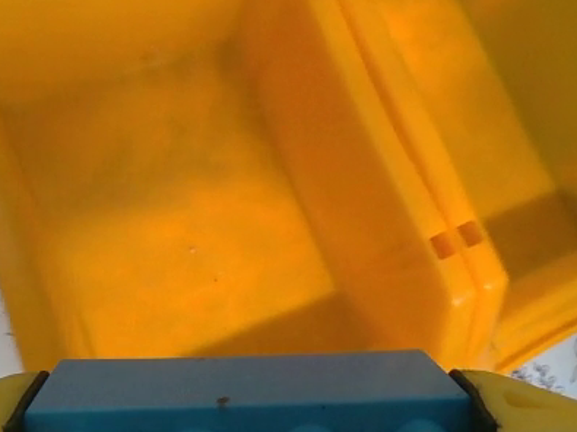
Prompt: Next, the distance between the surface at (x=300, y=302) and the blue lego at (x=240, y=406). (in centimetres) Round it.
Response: around 16 centimetres

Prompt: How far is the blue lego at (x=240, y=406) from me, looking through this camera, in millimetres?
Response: around 74 millimetres

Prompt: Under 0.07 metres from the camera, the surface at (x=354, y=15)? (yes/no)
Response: no

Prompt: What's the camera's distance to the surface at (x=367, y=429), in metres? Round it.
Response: around 0.08 metres

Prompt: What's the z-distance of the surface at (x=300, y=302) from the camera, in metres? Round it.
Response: around 0.23 metres

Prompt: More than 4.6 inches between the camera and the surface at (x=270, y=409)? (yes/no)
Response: no

